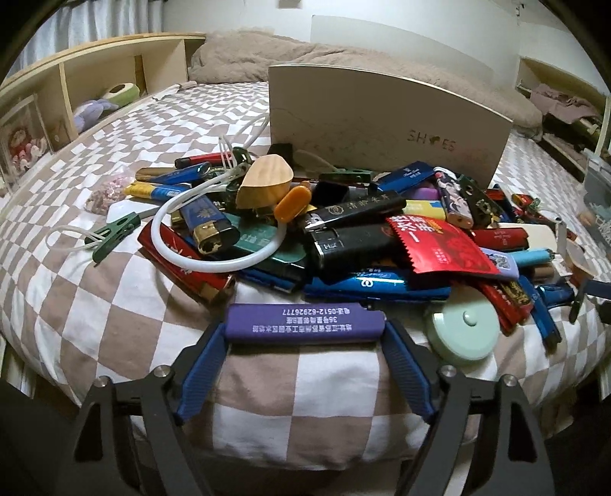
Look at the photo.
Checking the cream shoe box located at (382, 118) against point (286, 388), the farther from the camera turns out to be the cream shoe box located at (382, 118).
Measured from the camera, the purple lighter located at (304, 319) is 108 millimeters away.
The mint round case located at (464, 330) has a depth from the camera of 101 millimeters.
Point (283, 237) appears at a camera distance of 128 millimeters.
